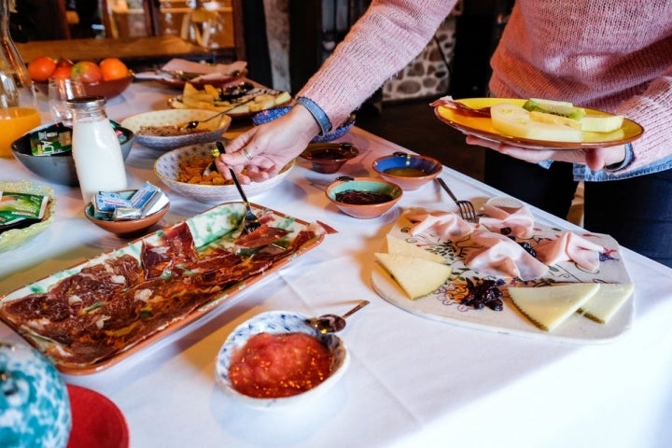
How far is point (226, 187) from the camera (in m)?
1.079
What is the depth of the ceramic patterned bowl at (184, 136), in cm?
147.8
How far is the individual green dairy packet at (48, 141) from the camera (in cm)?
121.7
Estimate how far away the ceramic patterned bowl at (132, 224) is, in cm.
95.0
